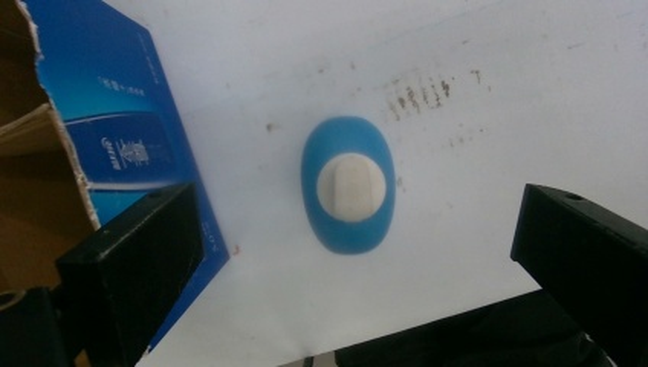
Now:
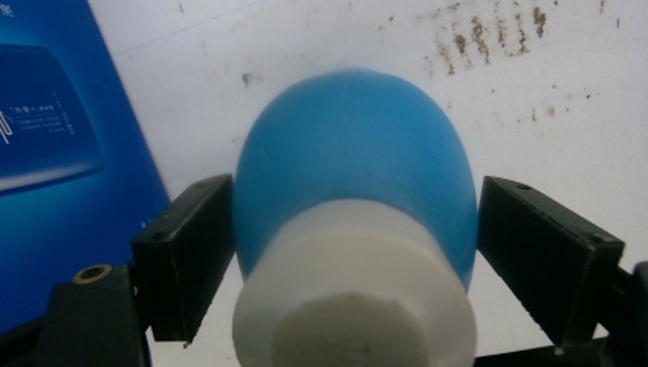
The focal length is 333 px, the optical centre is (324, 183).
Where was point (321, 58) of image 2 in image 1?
[317, 113]
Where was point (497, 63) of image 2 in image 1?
[424, 112]
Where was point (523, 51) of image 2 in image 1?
[439, 105]
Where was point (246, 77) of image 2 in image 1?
[269, 126]
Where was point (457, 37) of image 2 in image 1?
[399, 98]
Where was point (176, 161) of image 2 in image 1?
[219, 184]
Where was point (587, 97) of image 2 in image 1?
[481, 131]
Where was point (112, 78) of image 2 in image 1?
[181, 130]
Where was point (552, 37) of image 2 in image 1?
[454, 97]
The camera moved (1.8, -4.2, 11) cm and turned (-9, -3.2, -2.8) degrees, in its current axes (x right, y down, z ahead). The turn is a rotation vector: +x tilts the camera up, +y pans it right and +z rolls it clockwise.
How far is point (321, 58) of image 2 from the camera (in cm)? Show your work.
Same point in image 1: (317, 113)
Lens distortion: small
Corrected for the turn = (317, 113) rotated by (9, 3.2, 2.8) degrees = (341, 56)
Disparity in x = 341 - 321 = 20 px
Pixels from centre = 341 - 324 = 17 px
Depth = (focal length · move right - pixels from centre · move ahead) / disparity = (333 · 1.8 - 17 · 11) / 20 = (599.4 - 187) / 20 = 412.4 / 20 = 20.6 cm
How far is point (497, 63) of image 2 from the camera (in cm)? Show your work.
Same point in image 1: (424, 112)
Lens distortion: small
Corrected for the turn = (424, 112) rotated by (9, 3.2, 2.8) degrees = (455, 59)
Disparity in x = 455 - 497 = -42 px
Pixels from centre = 455 - 324 = 131 px
Depth = (focal length · move right - pixels from centre · move ahead) / disparity = (333 · 1.8 - 131 · 11) / (-42) = (599.4 - 1441) / (-42) = -841.6 / (-42) = 20.0 cm
